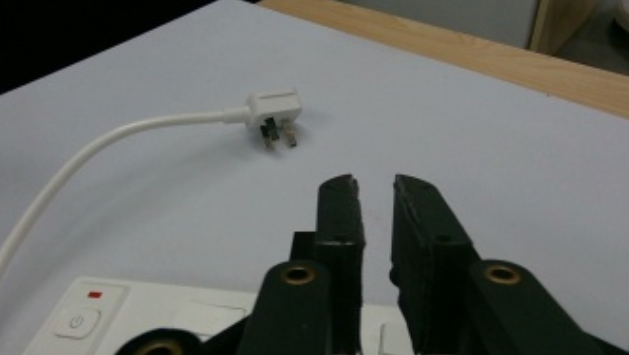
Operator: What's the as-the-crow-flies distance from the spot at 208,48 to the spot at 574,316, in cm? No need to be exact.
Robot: 39 cm
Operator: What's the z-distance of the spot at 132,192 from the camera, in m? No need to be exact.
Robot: 0.28 m
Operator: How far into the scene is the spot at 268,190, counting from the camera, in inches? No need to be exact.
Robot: 10 in
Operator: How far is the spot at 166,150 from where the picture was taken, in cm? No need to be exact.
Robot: 31 cm
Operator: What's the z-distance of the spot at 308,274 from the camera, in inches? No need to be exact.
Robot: 3 in
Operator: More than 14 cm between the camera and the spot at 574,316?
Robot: Yes
